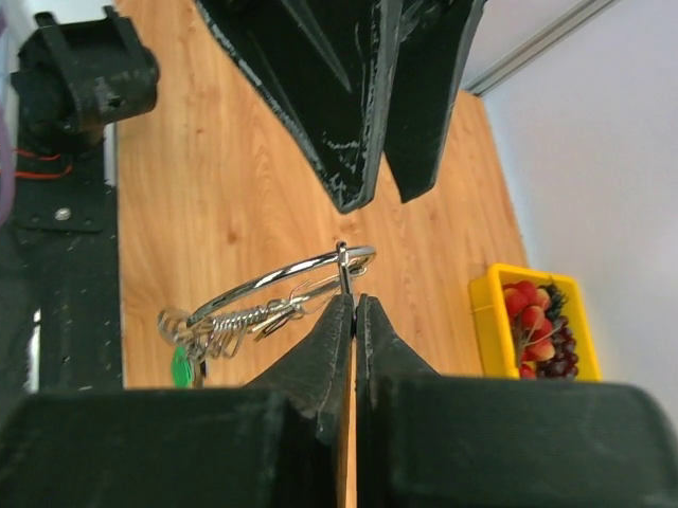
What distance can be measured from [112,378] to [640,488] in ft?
1.432

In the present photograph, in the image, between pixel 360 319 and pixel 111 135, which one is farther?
pixel 111 135

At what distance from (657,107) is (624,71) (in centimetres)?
8.9

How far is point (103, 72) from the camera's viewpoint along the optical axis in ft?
1.086

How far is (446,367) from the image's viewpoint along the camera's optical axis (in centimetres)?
63.9

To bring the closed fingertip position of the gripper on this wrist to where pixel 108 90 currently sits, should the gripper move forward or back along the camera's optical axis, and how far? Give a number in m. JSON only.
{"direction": "forward", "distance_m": 0.185}

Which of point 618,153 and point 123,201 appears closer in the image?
point 123,201

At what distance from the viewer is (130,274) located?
43.4 centimetres

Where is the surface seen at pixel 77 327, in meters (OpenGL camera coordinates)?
(-0.223, -0.063, -0.393)

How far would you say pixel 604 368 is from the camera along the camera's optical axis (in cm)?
76.3

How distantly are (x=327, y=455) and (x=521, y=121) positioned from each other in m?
0.978

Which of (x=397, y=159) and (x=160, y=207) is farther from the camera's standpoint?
(x=160, y=207)

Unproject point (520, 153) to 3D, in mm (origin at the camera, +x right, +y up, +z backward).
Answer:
(368, 202, -905)

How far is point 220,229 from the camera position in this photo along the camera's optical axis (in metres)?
0.503

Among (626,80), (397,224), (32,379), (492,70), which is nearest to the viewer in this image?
(32,379)

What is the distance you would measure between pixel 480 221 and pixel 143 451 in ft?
2.692

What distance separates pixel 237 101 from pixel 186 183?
0.143 meters

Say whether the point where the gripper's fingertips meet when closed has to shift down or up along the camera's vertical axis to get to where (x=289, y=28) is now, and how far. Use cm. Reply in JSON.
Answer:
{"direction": "up", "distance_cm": 8.5}

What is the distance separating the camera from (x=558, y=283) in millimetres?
792

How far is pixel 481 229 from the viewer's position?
31.36 inches

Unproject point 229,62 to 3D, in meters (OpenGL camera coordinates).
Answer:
(-0.140, 0.245, -0.584)

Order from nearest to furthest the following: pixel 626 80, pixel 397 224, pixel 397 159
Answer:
pixel 397 159 < pixel 397 224 < pixel 626 80

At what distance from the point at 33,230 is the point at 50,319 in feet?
0.258

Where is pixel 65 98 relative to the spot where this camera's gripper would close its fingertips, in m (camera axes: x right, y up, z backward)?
(-0.194, 0.128, -0.177)

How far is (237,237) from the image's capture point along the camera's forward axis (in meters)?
0.512

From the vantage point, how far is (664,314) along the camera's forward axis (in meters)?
0.695

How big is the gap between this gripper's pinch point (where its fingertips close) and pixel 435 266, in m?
0.565
